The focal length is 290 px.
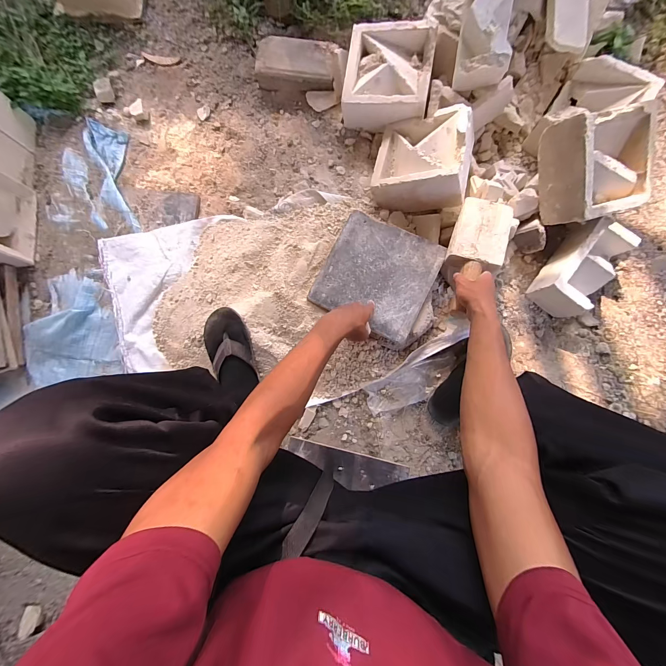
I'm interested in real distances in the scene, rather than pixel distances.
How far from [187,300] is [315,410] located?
41.3 centimetres

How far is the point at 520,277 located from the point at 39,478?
0.896 metres

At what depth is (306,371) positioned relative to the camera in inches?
15.73

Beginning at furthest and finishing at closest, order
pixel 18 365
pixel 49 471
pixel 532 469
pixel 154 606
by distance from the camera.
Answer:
pixel 18 365 → pixel 532 469 → pixel 49 471 → pixel 154 606

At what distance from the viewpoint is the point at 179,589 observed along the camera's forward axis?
0.204m

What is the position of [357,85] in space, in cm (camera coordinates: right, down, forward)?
(5.9, -59.8, 70.3)

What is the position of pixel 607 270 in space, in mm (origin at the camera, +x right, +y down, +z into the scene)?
(593, -135, 630)

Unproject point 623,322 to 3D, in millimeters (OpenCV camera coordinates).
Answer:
(693, -24, 693)

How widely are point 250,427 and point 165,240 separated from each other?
64.4 centimetres

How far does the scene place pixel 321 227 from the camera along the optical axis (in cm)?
69.7

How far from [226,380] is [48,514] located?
424 mm

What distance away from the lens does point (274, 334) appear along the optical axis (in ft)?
2.228

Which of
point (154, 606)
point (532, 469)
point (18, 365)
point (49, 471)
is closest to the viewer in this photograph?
point (154, 606)

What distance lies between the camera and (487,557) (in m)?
0.295

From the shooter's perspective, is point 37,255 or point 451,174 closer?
point 451,174

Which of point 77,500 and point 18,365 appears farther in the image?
point 18,365

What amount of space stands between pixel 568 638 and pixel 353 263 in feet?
2.012

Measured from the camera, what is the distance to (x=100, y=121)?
0.812 meters

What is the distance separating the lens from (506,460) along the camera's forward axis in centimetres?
33.8

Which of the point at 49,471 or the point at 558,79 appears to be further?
the point at 558,79

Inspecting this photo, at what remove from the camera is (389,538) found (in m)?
0.363

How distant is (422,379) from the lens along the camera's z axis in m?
0.692

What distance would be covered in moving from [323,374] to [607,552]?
51.3 cm
